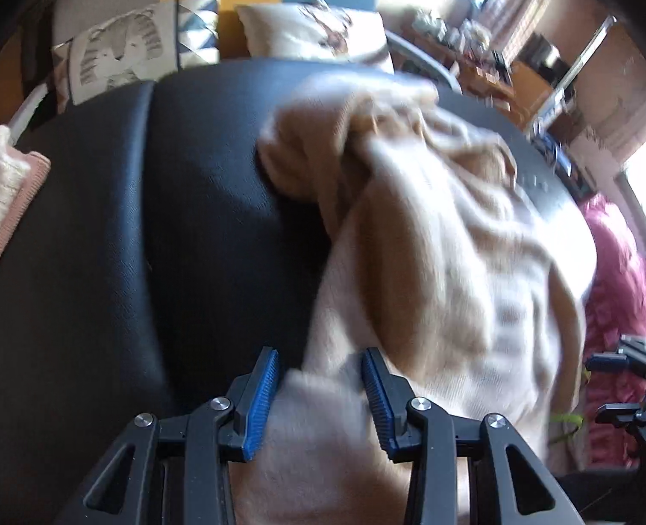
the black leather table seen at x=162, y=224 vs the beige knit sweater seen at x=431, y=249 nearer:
The beige knit sweater.
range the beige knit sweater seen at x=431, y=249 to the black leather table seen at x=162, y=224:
16.8 cm.
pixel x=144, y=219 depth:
15.4 cm.
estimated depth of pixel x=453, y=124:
23.9 cm.
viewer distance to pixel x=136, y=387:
10.9 cm.
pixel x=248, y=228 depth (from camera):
16.9 cm.
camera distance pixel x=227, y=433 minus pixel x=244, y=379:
-2.5 cm.
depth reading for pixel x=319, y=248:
17.5 cm.
